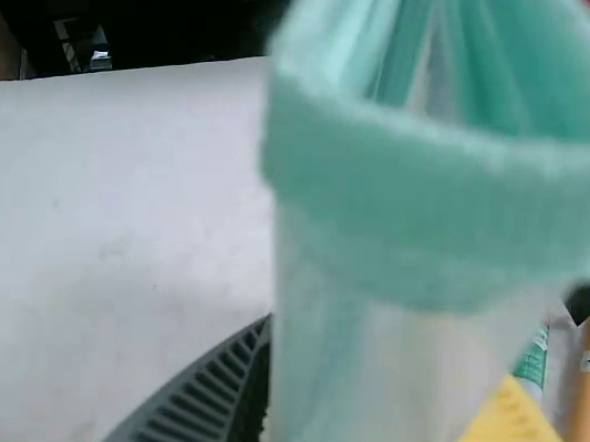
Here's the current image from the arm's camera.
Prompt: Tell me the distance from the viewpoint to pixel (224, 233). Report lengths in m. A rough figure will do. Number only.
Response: 0.32

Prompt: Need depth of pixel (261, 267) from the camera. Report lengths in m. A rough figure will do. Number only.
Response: 0.30

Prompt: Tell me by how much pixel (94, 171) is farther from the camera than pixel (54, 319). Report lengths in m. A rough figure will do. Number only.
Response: 0.09

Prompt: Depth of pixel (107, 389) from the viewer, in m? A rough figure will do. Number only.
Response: 0.25

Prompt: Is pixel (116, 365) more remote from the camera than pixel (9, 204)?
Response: no

